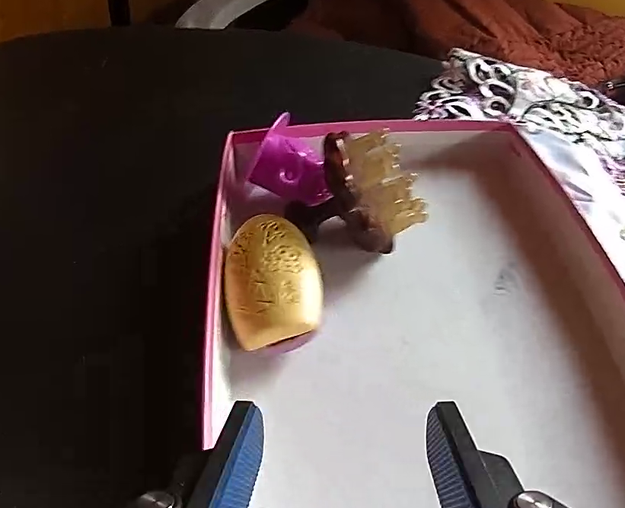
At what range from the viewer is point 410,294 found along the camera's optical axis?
0.223 meters

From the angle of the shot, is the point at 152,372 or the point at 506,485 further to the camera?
the point at 152,372

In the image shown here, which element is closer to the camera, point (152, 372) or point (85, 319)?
point (152, 372)

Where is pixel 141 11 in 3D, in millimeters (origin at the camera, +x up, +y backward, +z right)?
(635, -1051, -450)

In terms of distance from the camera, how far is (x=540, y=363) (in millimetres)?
193

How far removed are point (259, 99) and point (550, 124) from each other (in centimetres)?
24.5

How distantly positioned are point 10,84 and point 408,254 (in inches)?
19.28

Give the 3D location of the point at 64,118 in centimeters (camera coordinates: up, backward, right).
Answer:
(12.3, -36.4, -22.1)

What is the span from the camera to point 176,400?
187mm

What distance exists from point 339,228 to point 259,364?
0.091 meters

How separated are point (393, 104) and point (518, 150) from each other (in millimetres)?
121

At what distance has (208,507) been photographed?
69 millimetres

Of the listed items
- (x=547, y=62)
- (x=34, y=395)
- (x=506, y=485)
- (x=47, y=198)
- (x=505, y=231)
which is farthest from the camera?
(x=547, y=62)

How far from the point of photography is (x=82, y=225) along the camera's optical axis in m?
0.266

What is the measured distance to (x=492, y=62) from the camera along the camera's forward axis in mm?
380

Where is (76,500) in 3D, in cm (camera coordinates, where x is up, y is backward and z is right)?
(-9.7, -15.3, -9.8)

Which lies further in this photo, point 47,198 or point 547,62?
point 547,62

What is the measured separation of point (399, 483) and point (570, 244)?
0.521ft

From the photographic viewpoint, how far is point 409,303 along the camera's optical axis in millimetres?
219

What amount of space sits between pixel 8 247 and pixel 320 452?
0.756 ft

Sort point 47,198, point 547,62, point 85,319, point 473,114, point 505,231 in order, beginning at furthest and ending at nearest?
point 547,62 → point 473,114 → point 47,198 → point 505,231 → point 85,319

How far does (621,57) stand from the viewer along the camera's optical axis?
549 millimetres

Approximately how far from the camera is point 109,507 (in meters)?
0.152
